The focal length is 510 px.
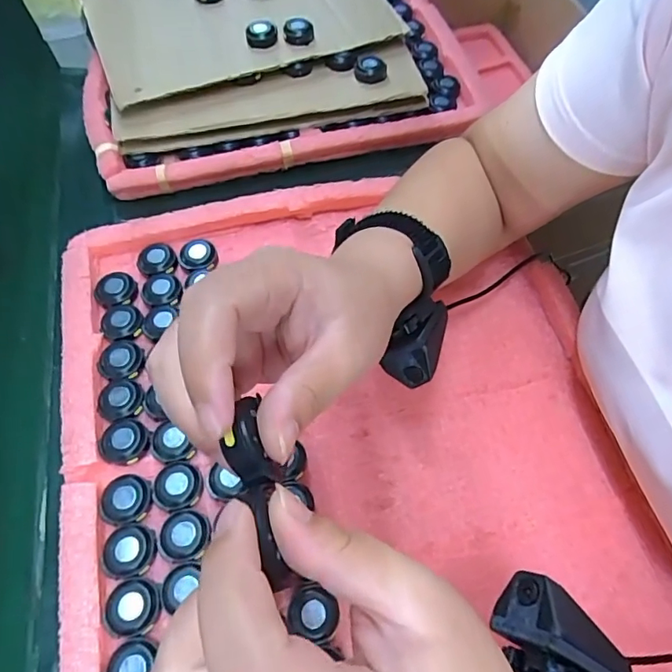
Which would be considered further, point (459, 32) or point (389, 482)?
point (459, 32)

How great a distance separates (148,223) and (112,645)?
29.7cm

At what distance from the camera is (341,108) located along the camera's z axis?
0.48 metres

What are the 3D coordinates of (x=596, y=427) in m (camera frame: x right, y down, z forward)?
(0.185, 0.065, 0.359)

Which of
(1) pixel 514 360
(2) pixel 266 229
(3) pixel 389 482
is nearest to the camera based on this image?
(3) pixel 389 482

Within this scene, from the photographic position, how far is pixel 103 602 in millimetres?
297

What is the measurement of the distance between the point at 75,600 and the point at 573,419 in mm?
336

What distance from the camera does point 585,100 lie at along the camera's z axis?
0.27 m

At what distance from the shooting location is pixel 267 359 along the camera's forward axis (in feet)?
0.75

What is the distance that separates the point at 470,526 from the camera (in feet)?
1.08

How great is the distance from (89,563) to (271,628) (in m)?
0.24

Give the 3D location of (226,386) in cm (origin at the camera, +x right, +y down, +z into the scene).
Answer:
(-3.3, 1.5, 15.7)

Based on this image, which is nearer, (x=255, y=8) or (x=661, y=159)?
(x=661, y=159)

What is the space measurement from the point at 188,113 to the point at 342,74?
15.6 cm

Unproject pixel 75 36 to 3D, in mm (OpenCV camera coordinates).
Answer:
(-269, -311, 523)

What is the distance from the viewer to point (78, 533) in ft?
1.02

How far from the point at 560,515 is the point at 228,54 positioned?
0.49 metres

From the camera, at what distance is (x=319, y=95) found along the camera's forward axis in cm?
48.6

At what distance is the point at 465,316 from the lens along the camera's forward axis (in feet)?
1.31

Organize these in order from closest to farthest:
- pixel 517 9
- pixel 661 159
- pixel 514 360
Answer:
pixel 661 159 < pixel 514 360 < pixel 517 9

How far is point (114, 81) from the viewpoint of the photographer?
17.80 inches

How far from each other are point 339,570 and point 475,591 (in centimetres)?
19.7

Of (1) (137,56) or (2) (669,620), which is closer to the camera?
(2) (669,620)
